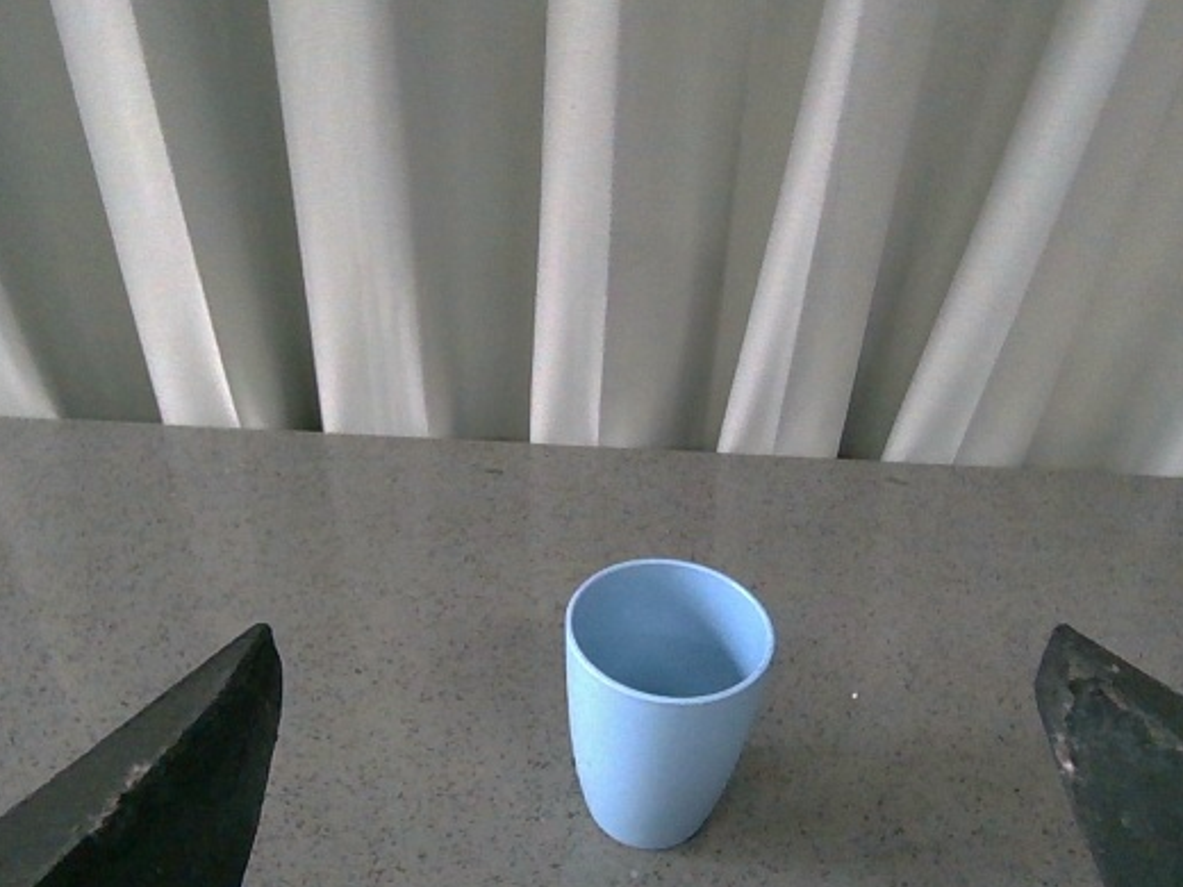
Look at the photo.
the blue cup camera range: 0.40 m
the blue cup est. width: 0.07 m
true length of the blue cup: 0.12 m
